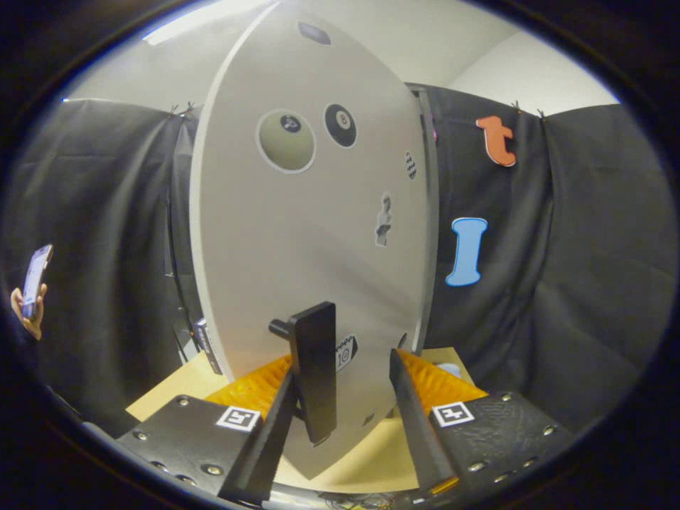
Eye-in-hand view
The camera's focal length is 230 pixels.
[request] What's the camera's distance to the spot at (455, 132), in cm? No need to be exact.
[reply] 69 cm
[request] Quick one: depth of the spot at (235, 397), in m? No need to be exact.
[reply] 0.08 m
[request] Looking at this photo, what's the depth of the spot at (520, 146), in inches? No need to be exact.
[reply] 25 in
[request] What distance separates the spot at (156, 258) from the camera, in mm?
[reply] 687 mm
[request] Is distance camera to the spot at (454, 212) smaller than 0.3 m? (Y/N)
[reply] N
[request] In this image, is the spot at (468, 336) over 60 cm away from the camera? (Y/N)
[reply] Y
